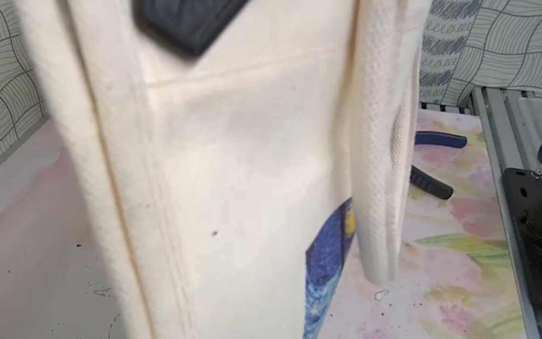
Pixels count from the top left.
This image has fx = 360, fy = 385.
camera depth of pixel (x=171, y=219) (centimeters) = 7.2
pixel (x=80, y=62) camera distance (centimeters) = 6.0
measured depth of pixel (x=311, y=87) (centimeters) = 10.6
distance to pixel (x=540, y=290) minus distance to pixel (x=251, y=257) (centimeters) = 29.9
